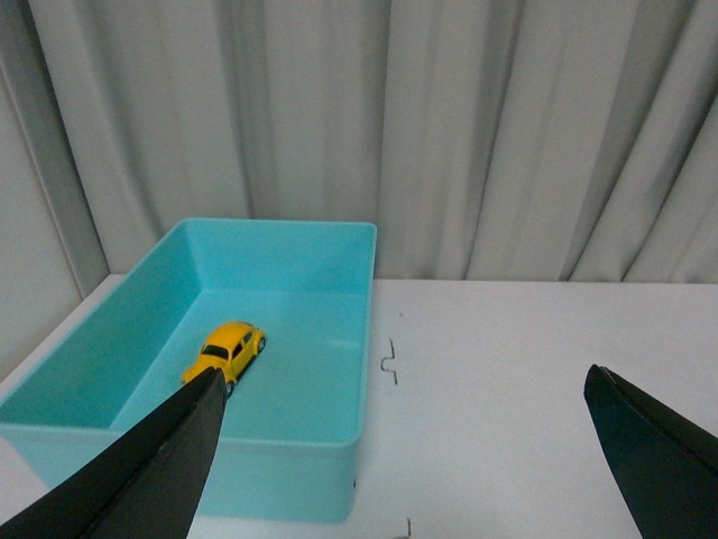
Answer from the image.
What's the approach-axis offset to the yellow beetle toy at <227, 352> from the fingertips? Answer in centimeters. Answer in a sentence. -> Along the tool axis, the yellow beetle toy at <227, 352> sits beyond the tool tip by 24.8cm.
For the turquoise bin at <338, 338>, what's the left/right correction for the gripper? Answer in centimeters. Answer in a sentence. -> Taken left-right from the claw, the turquoise bin at <338, 338> is located 3.1cm to the left.
Measured only along the gripper's pointing direction, how far away from the fingertips is the turquoise bin at <338, 338>? Answer in centimeters. Answer in a sentence. -> Projected onto the approach axis, the distance from the fingertips to the turquoise bin at <338, 338> comes to 32.5cm.
